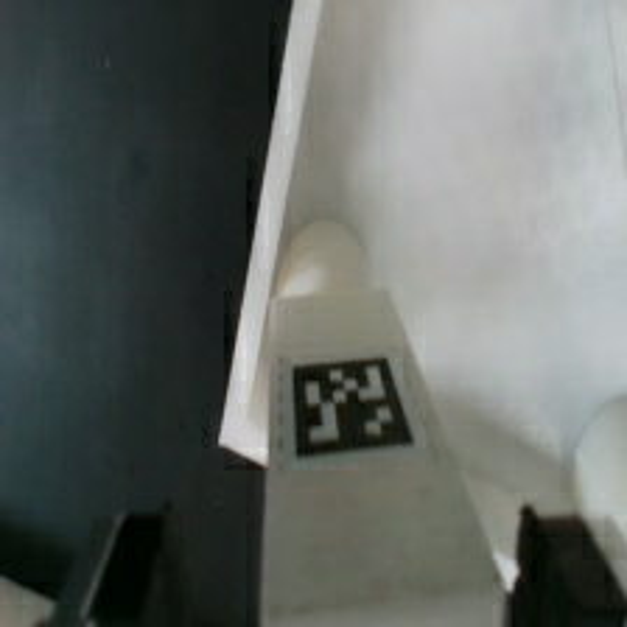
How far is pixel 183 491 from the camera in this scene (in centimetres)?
17.1

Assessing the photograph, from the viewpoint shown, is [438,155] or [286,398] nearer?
[286,398]

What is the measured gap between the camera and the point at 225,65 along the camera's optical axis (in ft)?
0.45

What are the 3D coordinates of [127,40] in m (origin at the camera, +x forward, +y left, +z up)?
(0.135, 0.058, 0.046)

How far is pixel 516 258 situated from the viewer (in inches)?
5.78

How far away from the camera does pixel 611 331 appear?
0.502 feet

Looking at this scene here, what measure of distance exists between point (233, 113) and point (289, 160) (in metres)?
0.04

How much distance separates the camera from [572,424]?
161mm

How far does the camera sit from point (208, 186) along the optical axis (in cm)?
14.5

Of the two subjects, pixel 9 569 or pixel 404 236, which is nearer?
pixel 404 236

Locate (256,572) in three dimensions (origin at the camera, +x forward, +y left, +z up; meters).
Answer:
(0.180, 0.025, -0.060)

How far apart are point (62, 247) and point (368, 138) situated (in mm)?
103

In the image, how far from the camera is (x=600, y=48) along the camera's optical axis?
133 mm

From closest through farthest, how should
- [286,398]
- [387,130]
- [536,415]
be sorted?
[286,398], [387,130], [536,415]

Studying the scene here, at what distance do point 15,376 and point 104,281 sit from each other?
0.136 feet

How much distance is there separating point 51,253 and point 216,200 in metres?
0.06

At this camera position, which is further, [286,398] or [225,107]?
[225,107]

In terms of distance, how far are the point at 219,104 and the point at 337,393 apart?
0.256 ft

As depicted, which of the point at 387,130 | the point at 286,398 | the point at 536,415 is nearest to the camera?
the point at 286,398

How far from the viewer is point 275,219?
116 millimetres

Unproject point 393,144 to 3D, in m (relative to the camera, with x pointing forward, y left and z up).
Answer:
(0.138, -0.024, 0.029)

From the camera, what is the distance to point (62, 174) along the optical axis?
14.3cm
